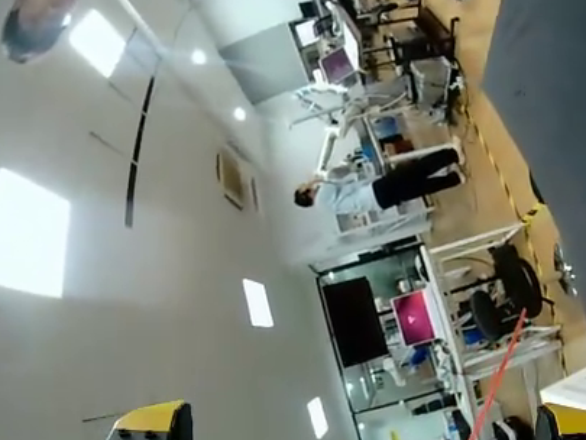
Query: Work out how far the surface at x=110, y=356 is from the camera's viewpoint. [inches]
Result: It's 58.5 in away.
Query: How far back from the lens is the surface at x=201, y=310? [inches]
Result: Looks like 103.3 in.
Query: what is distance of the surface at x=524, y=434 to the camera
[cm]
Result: Around 172.5 cm.
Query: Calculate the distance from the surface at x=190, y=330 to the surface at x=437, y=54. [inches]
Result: Straight line: 116.8 in.
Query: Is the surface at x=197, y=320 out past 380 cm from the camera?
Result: No.
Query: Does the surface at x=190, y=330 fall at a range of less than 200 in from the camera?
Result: Yes.
